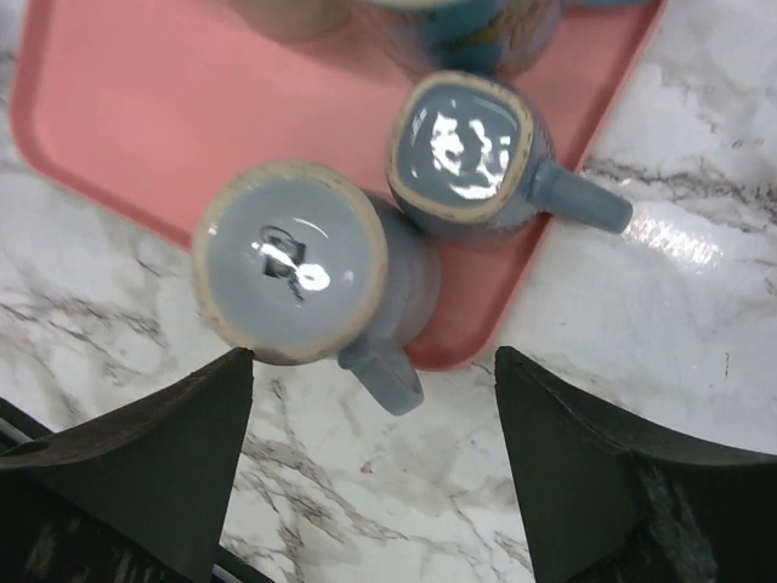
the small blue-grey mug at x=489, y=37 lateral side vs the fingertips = right
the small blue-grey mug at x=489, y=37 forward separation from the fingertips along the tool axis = 76mm
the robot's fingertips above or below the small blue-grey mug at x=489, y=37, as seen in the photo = below
